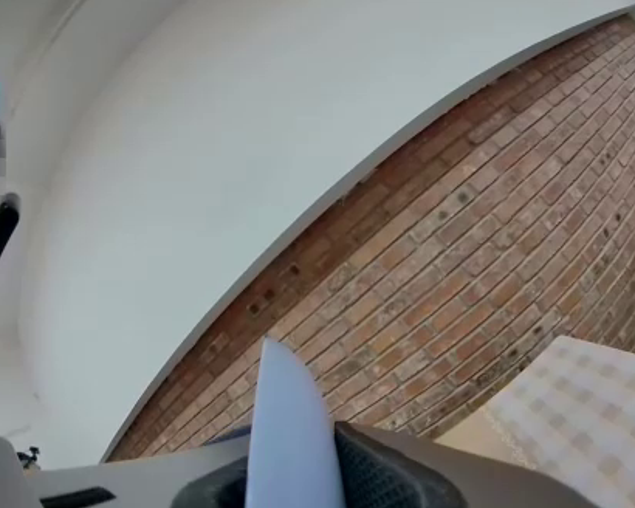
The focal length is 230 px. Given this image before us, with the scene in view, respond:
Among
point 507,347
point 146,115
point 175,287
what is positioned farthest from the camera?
point 146,115

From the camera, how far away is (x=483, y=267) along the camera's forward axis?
1.973ft

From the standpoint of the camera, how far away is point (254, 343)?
75.9cm

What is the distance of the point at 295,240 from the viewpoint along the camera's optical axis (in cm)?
76.0

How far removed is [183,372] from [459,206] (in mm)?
1201

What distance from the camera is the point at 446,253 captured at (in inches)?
25.03

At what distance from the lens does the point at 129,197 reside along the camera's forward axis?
31.69 inches

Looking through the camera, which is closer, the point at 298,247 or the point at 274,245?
the point at 274,245

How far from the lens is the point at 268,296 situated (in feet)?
2.504

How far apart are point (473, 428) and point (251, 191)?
857 millimetres

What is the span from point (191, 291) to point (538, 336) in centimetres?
111.5

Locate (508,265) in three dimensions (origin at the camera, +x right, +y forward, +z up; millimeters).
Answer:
(564, 581, -11)

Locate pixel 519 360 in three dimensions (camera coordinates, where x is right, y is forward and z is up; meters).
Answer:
(0.628, 0.530, -0.296)

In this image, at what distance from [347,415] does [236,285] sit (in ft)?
1.832

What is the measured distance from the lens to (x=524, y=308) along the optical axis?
0.550 meters

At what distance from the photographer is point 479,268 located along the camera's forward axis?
605mm

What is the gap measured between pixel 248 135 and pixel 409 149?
488 millimetres

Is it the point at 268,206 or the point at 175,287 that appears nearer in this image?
the point at 268,206

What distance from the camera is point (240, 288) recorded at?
71.3cm

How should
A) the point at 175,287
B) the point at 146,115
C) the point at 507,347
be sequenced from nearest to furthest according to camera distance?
the point at 507,347 < the point at 175,287 < the point at 146,115

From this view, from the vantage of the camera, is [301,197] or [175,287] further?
[175,287]

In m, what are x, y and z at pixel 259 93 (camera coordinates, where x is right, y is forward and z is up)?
(-0.182, 0.698, 0.518)

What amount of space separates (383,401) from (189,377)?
0.787 metres
